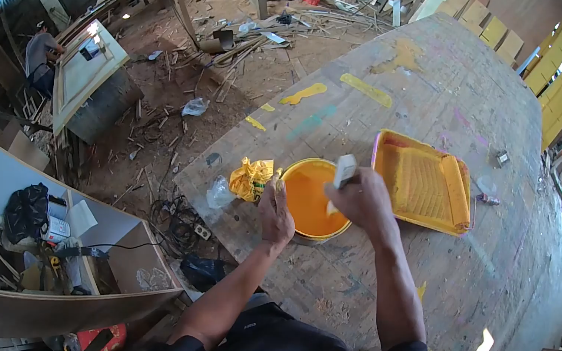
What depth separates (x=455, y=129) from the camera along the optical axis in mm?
746

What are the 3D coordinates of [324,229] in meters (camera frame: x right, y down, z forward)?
(0.110, 0.134, 0.554)

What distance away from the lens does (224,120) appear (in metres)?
1.722

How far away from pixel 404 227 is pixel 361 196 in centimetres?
41.2

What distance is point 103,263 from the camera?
4.261ft

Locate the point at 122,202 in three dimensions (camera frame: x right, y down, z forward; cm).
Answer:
(-132.0, 18.4, 154.8)

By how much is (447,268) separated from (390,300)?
46.2 cm

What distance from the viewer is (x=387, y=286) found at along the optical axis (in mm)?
302

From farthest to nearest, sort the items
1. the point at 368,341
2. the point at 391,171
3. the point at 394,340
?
the point at 391,171, the point at 368,341, the point at 394,340

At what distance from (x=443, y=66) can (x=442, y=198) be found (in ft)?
2.726

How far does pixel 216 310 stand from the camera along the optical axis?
34.6 centimetres

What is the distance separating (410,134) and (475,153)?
0.347 metres

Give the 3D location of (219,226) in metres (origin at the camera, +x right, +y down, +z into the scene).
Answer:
(-0.184, 0.148, 0.650)

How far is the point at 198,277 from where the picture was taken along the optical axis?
125.1cm

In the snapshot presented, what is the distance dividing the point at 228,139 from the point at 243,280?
495mm

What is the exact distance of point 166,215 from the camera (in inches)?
57.08

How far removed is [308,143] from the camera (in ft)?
2.423

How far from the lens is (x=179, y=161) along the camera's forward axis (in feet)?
5.332

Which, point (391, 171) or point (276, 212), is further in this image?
point (391, 171)

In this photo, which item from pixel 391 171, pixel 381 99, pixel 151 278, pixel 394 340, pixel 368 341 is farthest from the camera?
pixel 151 278

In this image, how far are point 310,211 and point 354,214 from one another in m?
0.259

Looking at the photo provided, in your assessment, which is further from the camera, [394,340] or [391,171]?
[391,171]

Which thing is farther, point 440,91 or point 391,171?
point 440,91
